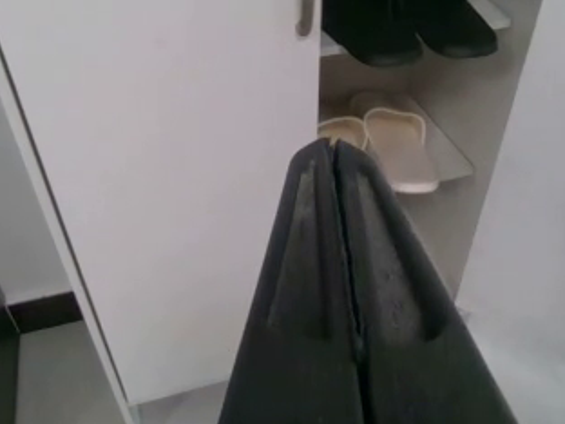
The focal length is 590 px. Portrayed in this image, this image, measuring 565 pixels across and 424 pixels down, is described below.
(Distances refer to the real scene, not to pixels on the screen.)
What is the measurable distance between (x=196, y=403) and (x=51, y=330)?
254 mm

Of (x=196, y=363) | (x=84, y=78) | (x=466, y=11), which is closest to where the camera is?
(x=84, y=78)

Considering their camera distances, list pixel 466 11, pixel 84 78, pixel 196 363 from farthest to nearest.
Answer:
pixel 196 363
pixel 466 11
pixel 84 78

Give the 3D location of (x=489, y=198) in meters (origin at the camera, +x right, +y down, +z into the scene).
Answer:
(0.221, -0.015, 0.633)

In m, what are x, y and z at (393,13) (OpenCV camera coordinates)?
(0.102, -0.182, 0.537)

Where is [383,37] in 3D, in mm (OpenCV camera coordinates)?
(86, -150, 503)

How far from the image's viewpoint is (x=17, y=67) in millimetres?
391

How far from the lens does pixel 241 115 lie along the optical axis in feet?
1.53

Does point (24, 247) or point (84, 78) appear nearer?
point (84, 78)

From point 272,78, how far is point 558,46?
25.9 centimetres

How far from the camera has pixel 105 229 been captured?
50.4cm

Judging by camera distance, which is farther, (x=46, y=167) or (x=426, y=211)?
(x=426, y=211)

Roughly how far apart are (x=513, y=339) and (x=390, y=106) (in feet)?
1.31

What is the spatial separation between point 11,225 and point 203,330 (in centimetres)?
31.1

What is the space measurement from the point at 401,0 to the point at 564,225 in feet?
0.95

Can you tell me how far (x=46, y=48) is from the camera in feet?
1.27

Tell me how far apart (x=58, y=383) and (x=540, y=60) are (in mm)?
726

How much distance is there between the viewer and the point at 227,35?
1.380 ft

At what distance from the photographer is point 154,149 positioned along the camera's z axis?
466 mm

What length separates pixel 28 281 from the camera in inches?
32.78

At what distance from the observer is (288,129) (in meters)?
0.49

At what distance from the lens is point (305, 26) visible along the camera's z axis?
1.408 ft

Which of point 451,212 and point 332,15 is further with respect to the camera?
point 451,212
